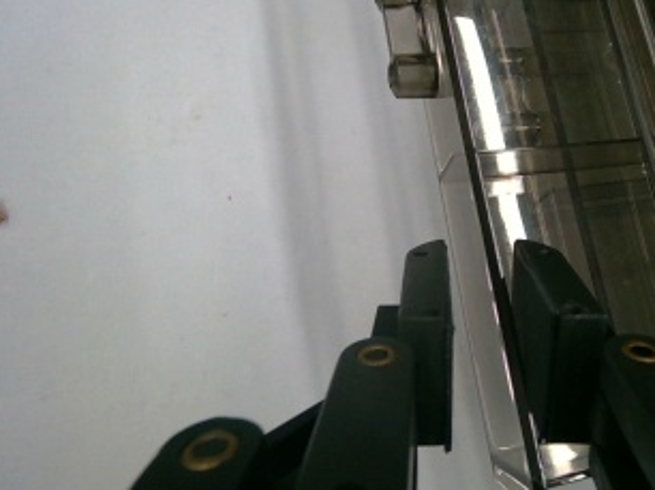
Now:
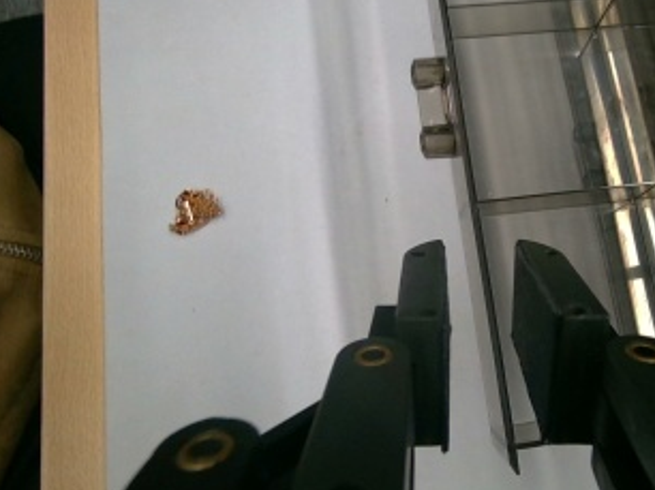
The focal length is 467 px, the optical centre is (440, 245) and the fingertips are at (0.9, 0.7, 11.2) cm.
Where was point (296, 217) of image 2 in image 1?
[108, 221]
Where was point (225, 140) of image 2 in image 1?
[14, 126]
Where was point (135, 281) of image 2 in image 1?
out of view
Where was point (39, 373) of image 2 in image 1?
out of view
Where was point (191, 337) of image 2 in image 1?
out of view
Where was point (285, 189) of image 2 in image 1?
[95, 187]
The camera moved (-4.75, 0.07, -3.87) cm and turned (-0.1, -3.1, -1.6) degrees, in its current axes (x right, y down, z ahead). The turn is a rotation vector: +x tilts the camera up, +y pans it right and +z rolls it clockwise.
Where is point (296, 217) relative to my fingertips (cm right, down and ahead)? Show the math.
Same point in image 1: (108, 221)
Lens distortion: small
Without the rotation = (108, 221) rotated by (0.1, 3.1, 1.6) degrees = (145, 212)
Disparity in x = 145 - 296 = -151 px
Pixels from centre = 145 - 440 = -295 px
Depth = (focal length * move right - pixels from centre * move ahead) / disparity = (467 * (-4.75) - (-295) * (-3.87)) / (-151) = (-2218.25 - 1141.65) / (-151) = -3359.9 / (-151) = 22.3 cm
Right of the camera = (x - centre x) * depth / focal length = (296 - 440) * 22.3 / 467 = -6.9 cm
Down from the camera = (y - centre y) * depth / focal length = (217 - 245) * 22.3 / 467 = -1.3 cm
Offset = (right, down, depth) - fingertips = (-6.9, -1.3, 22.3) - (0.9, 0.7, 11.2) = (-7.8, -2.0, 11.1) cm
Would closing now pinch that exact spot? no
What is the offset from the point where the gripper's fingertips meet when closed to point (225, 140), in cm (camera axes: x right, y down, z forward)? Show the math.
Same point in image 1: (14, 126)
Lens distortion: small
Without the rotation = (14, 126) rotated by (0.1, 3.1, 1.6) degrees = (61, 120)
Disparity in x = 61 - 225 = -164 px
Pixels from centre = 61 - 440 = -379 px
Depth = (focal length * move right - pixels from centre * move ahead) / disparity = (467 * (-4.75) - (-379) * (-3.87)) / (-164) = (-2218.25 - 1466.73) / (-164) = -3684.98 / (-164) = 22.5 cm
Right of the camera = (x - centre x) * depth / focal length = (225 - 440) * 22.5 / 467 = -10.4 cm
Down from the camera = (y - centre y) * depth / focal length = (140 - 245) * 22.5 / 467 = -5.1 cm
Offset = (right, down, depth) - fingertips = (-10.4, -5.1, 22.5) - (0.9, 0.7, 11.2) = (-11.3, -5.8, 11.3) cm
Would closing now pinch that exact spot? no
